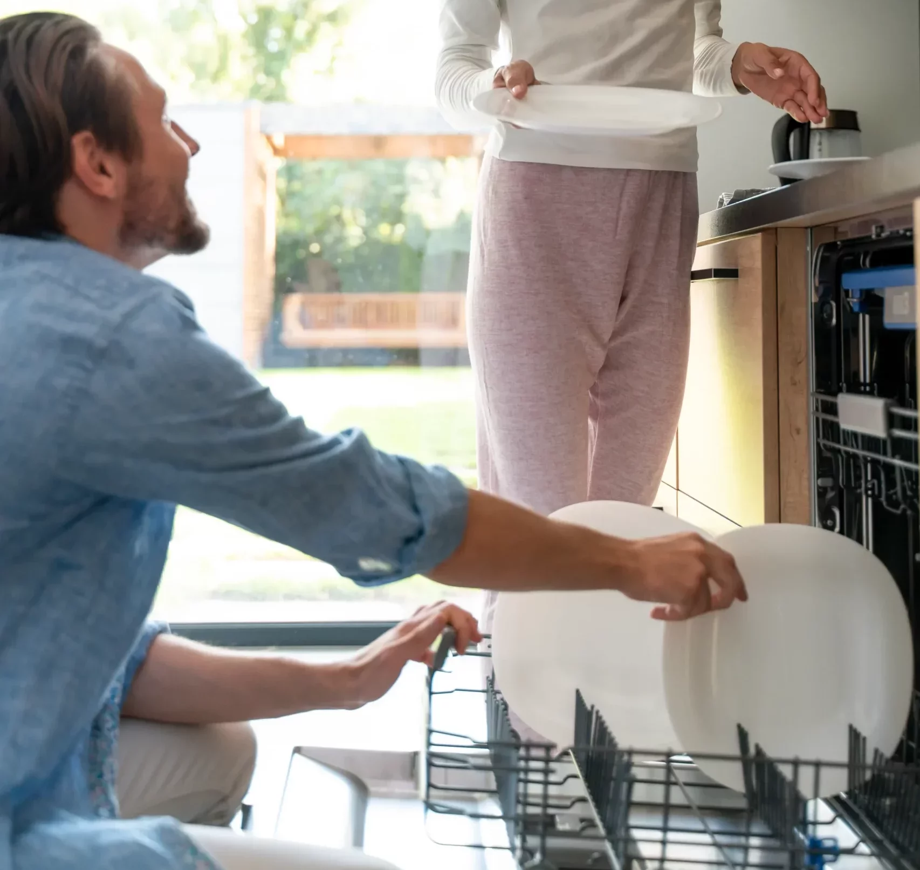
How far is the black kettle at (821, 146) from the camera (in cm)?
196.6
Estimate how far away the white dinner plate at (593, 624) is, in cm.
123.7
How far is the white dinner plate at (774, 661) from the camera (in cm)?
110.1
